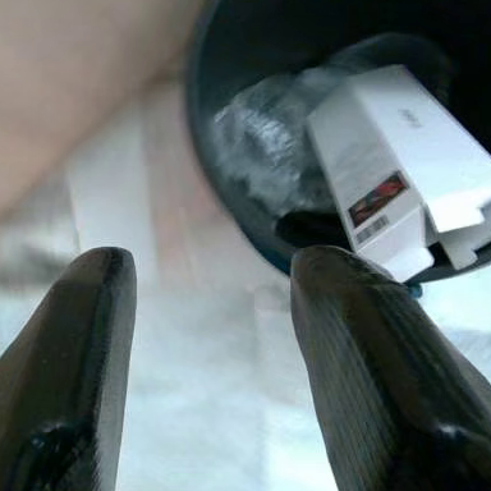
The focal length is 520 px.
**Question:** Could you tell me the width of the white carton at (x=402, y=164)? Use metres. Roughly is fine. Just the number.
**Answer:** 0.12

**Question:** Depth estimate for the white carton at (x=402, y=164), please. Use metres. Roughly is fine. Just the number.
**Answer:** 0.39

